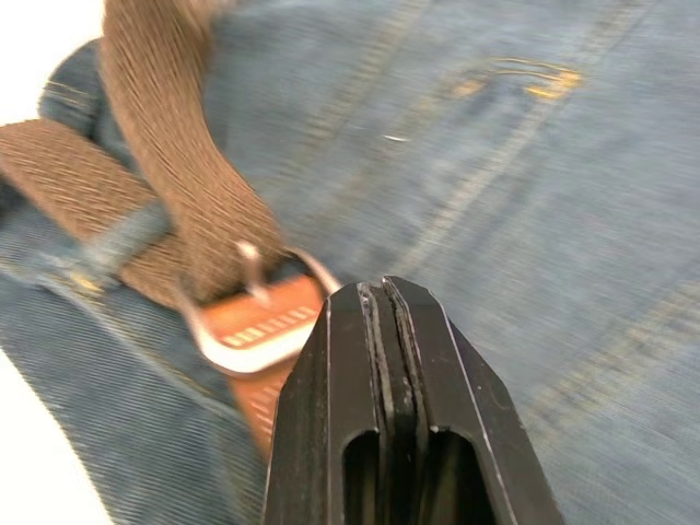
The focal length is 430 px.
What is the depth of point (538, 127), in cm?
15.5
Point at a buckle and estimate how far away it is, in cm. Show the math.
Location: (254, 330)
Edges: (200, 350), (317, 261)
Size in pixels = √((317 − 200)² + (350 − 261)²) = 147 px
Real size ≈ 3.2 cm
Distance = focal length × real size / size in pixels = 430 × 3.2 / 147 = 9.4 cm
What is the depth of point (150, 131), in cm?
10.2
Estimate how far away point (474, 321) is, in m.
0.128
